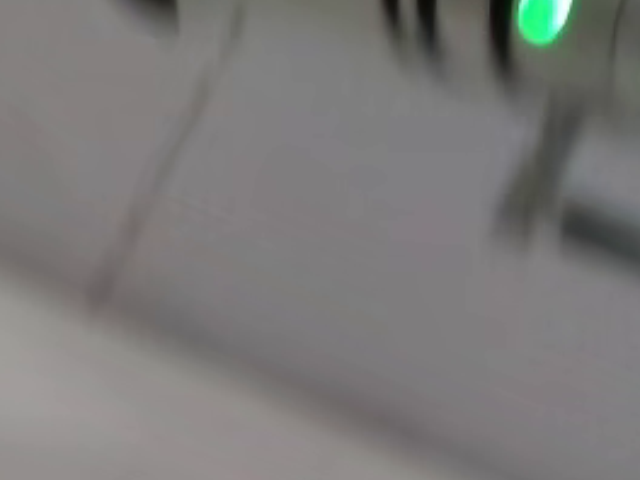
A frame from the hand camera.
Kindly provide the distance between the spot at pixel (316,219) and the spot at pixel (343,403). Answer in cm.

Roughly 9.8 cm

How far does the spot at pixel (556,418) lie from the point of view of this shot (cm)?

Roughly 74.2 cm

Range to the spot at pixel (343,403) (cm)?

Roughly 73.1 cm

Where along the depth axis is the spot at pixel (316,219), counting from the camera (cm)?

Roughly 70.0 cm

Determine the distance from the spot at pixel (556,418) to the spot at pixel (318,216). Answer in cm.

Roughly 16.2 cm

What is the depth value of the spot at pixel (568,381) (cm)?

Roughly 73.6 cm

